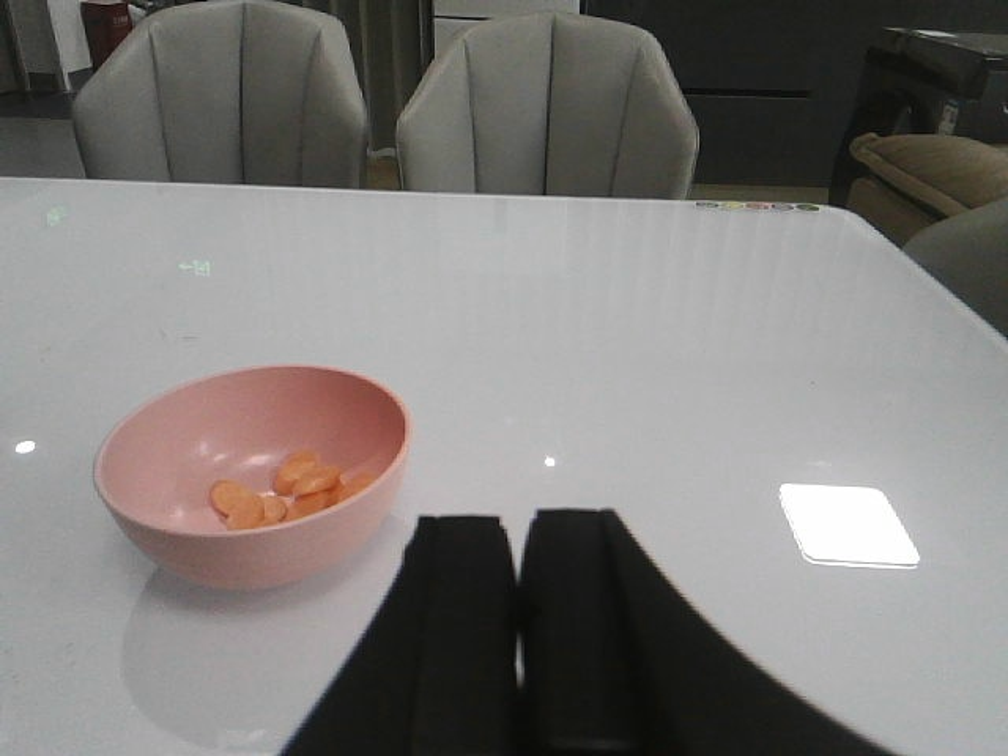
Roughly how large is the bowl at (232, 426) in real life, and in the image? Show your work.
Actual size ≈ 12.5 cm
Opposite edges: (95, 477), (400, 477)
Size in the image = 400 - 95 = 305 px
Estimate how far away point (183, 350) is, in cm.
54.6
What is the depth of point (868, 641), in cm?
33.0
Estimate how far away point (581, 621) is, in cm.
9.3
